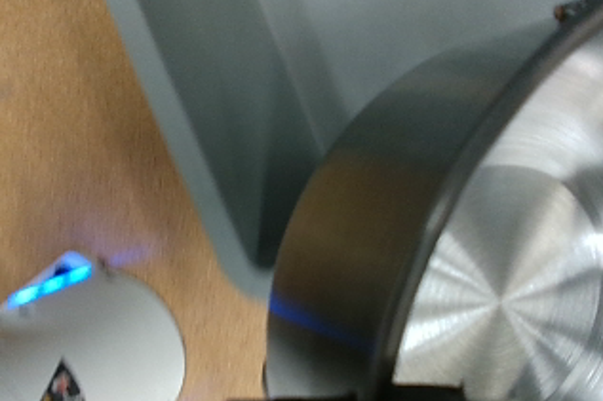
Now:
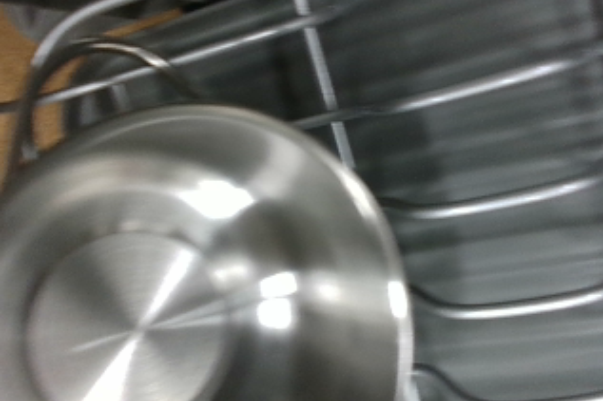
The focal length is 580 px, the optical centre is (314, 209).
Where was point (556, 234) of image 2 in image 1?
out of view
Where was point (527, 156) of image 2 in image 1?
out of view
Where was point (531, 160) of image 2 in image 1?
out of view
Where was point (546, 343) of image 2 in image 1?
out of view
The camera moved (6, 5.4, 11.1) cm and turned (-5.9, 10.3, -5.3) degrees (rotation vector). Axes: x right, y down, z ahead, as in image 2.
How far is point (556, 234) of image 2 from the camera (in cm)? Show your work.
Same point in image 1: out of view, so can't triangulate
Estimated depth ≈ 20.3 cm
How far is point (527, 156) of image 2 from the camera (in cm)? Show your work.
Same point in image 1: out of view, so can't triangulate
Estimated depth ≈ 19.8 cm
